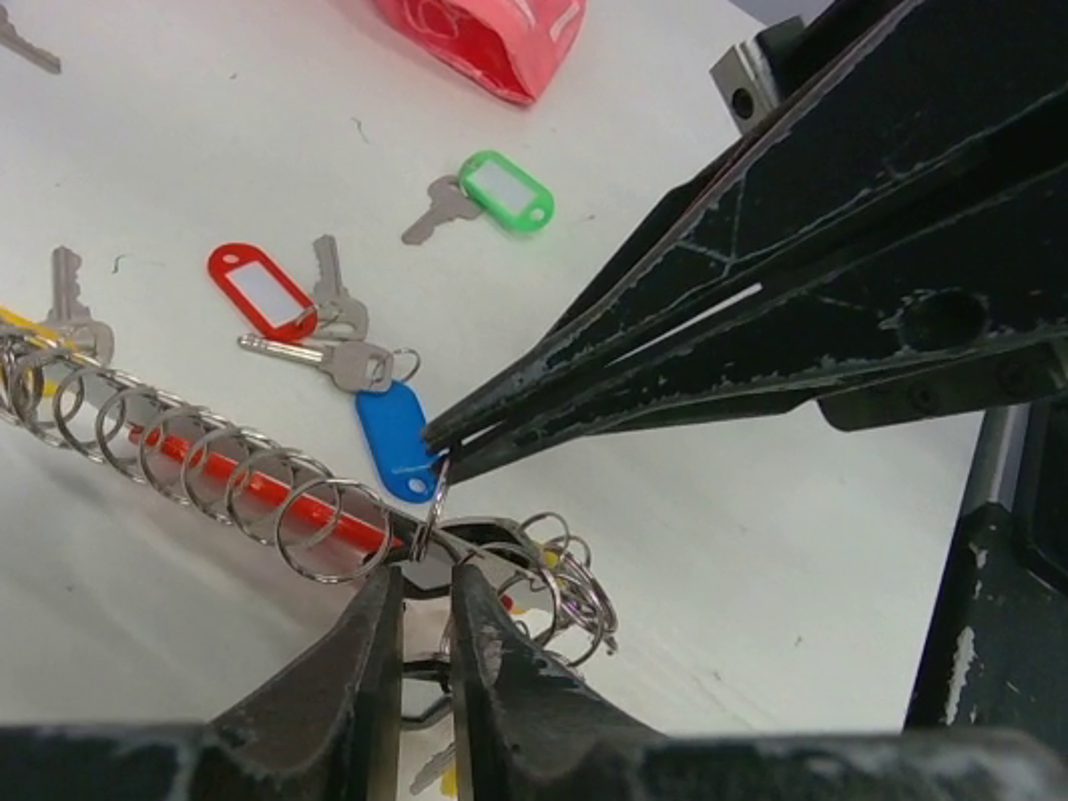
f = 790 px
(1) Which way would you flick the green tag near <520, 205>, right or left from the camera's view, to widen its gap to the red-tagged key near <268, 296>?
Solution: right
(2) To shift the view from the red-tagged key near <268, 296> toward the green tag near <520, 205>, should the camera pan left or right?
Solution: right
